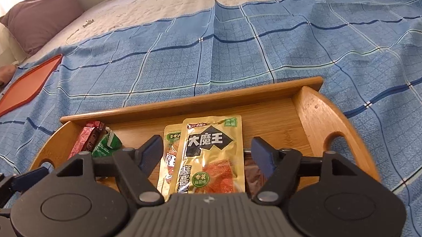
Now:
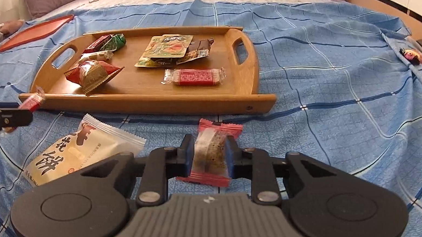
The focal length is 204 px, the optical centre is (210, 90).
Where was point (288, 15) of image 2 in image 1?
[349, 16]
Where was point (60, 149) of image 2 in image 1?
out of view
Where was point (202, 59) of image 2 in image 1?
hidden
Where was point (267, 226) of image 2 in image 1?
on the gripper
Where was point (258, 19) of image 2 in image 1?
[322, 35]
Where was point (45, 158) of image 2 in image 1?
out of view
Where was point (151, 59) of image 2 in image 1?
hidden
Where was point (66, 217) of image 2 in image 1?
on the gripper
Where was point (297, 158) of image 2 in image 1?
on the gripper
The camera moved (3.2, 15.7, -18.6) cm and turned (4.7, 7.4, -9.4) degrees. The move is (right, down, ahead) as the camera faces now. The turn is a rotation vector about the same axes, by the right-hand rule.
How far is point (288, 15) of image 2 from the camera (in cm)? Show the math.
In image 1: (349, 16)
Lens distortion: too large to triangulate
Depth ≈ 59.1 cm
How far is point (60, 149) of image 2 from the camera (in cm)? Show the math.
In image 1: out of view, so can't triangulate
Depth ≈ 14.5 cm
